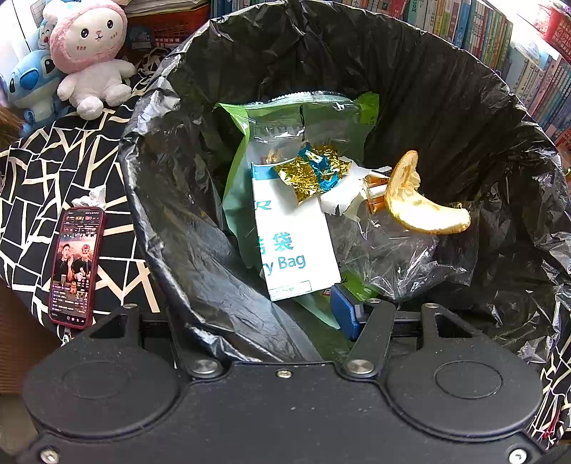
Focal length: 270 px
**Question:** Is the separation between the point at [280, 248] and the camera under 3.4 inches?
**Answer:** nope

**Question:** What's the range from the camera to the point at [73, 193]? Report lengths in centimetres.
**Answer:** 31.5 centimetres

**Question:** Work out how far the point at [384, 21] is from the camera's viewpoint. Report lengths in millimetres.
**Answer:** 176 millimetres

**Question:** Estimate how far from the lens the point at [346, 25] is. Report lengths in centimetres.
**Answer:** 18.7 centimetres

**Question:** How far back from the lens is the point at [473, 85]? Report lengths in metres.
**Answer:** 0.162 metres

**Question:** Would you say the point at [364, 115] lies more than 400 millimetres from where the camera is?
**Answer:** nope

